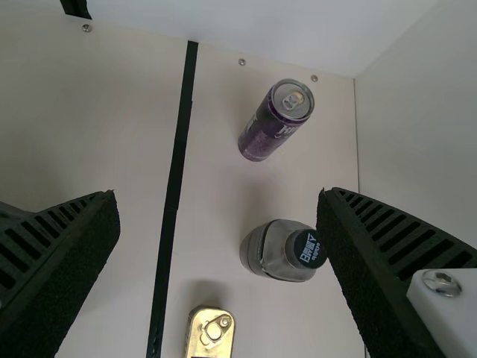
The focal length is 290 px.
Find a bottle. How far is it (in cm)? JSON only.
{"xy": [284, 250], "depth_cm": 30.0}
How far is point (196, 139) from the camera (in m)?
0.46
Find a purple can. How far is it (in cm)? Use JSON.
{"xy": [287, 106], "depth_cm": 33.6}
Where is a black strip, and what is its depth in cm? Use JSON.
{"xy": [174, 183], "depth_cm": 43.3}
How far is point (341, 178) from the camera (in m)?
0.51
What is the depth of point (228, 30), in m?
0.47
